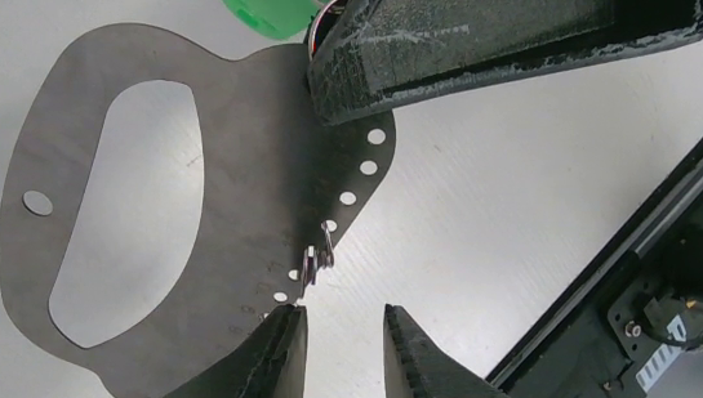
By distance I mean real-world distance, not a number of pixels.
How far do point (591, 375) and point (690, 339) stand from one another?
0.382 feet

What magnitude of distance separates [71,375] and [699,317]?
528mm

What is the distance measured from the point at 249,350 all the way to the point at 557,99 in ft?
1.242

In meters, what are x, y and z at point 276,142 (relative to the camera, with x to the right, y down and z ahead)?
(-0.019, -0.014, 0.141)

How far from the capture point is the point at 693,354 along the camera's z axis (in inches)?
20.91

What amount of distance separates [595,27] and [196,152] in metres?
0.244

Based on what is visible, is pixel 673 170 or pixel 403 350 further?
pixel 673 170

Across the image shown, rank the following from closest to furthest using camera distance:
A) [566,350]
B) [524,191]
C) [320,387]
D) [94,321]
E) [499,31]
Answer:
[499,31] < [94,321] < [320,387] < [524,191] < [566,350]

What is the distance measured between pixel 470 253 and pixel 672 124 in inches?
8.76

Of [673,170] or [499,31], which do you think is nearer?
[499,31]

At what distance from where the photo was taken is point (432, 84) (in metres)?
0.125

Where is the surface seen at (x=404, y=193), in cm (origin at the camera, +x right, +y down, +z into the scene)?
(3.6, -0.3, 38.1)

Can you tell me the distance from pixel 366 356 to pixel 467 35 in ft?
0.973

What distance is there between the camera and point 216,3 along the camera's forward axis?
1.055 feet

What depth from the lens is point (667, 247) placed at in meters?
0.489

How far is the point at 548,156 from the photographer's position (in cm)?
42.7

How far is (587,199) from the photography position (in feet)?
1.470

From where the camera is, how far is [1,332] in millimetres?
291

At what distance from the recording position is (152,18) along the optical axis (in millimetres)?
309

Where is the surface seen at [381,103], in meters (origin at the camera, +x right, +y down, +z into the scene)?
(0.006, -0.021, 0.125)

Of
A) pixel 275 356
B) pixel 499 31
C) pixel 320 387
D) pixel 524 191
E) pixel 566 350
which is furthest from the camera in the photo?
pixel 566 350

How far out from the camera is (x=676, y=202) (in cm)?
49.1
